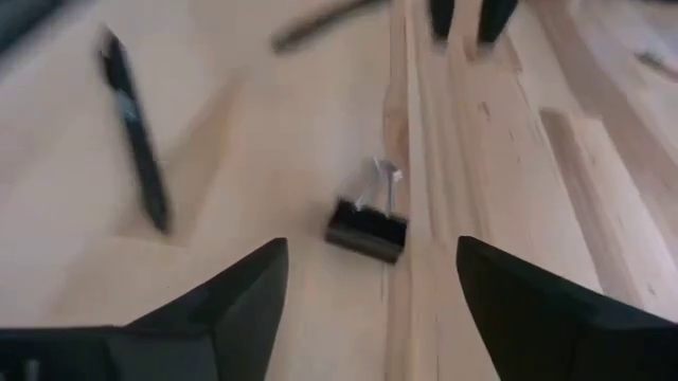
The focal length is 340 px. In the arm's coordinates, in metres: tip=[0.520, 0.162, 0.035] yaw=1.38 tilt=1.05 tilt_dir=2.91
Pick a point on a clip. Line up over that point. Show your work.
Clip: pixel (364, 233)
Where the gripper would land: (366, 293)
Gap right in the picture ≈ -0.001 m
Gap up in the picture ≈ 0.021 m
Picture right, in the arm's axes = (cos(yaw), sin(yaw)) = (cos(1.38), sin(1.38)) = (0.190, 0.982)
Picture up, in the arm's axes = (-sin(yaw), cos(yaw)) = (-0.982, 0.190)
Move = gap right × picture right + gap up × picture up = -0.001 × (0.190, 0.982) + 0.021 × (-0.982, 0.190) = (-0.021, 0.003) m
Goal = tip + move = (0.520, 0.162) + (-0.021, 0.003) = (0.499, 0.165) m
Length of the move = √((-0.021)² + 0.003²) = 0.021 m
Already lined up (within 0.02 m)? 0.021 ≥ 0.02, so no
